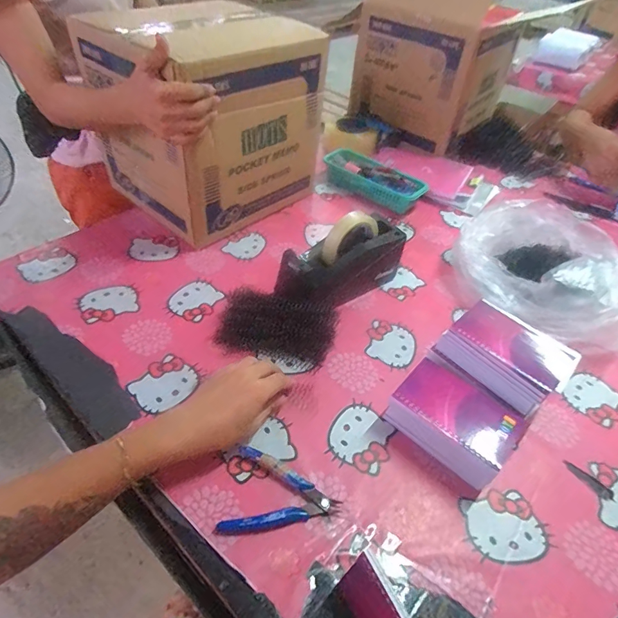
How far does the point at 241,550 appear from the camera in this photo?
1.353 feet

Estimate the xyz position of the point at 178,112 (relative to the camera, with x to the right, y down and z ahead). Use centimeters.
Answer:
(-17.3, -26.0, 55.1)

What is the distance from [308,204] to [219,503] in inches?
24.02

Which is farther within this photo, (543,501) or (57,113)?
(57,113)

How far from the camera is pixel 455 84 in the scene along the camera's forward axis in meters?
0.92

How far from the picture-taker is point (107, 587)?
1.16 m

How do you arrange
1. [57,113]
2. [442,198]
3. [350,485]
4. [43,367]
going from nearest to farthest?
[350,485] < [43,367] < [57,113] < [442,198]

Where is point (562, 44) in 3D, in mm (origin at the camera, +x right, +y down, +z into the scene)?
(1126, -1176, 1851)

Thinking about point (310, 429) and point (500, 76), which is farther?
point (500, 76)

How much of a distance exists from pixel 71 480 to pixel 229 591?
0.18 metres

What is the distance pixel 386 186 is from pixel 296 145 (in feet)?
0.72

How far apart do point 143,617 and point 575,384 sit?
1.21 m

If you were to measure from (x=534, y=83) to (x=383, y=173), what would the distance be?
1567 mm

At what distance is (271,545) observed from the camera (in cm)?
41.9

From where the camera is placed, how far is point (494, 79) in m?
1.04

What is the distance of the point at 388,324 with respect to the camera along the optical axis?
0.65 metres

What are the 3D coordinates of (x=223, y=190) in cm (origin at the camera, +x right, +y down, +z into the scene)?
(-14.2, -19.7, 69.5)

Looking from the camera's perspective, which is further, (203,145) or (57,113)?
(57,113)

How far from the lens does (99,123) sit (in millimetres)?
680

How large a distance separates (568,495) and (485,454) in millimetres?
126

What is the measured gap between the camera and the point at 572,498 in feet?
1.57

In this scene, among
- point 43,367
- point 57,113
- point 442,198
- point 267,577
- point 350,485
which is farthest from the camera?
point 442,198

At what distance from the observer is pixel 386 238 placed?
65.2 centimetres
